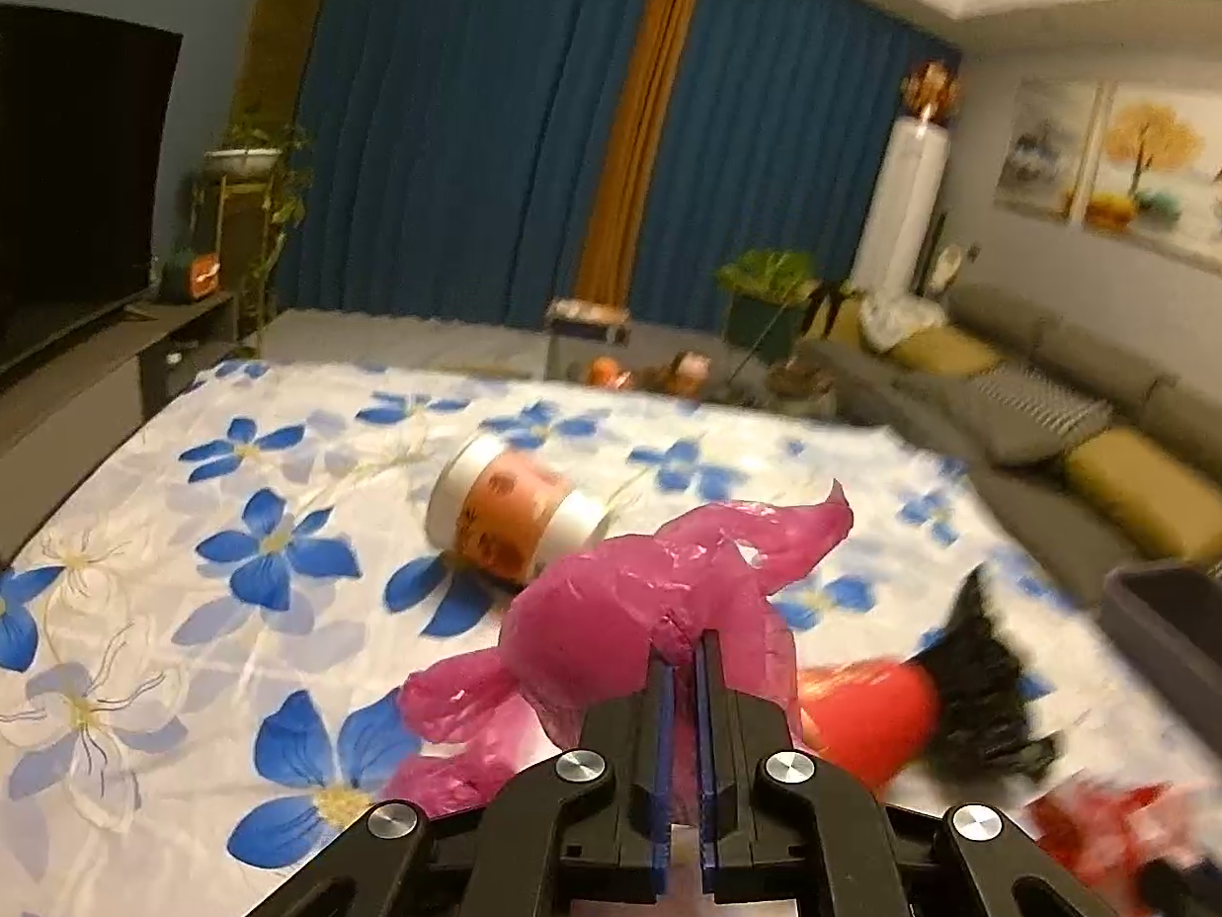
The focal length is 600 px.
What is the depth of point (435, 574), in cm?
29.9
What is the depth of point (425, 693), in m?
0.160
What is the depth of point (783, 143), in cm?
284.1
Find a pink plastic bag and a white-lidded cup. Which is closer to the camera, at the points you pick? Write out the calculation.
Pink plastic bag: pixel (654, 616), depth ≈ 12.1 cm
White-lidded cup: pixel (521, 517), depth ≈ 28.0 cm
Compare the depths: 12.1 < 28.0
Closer: pink plastic bag
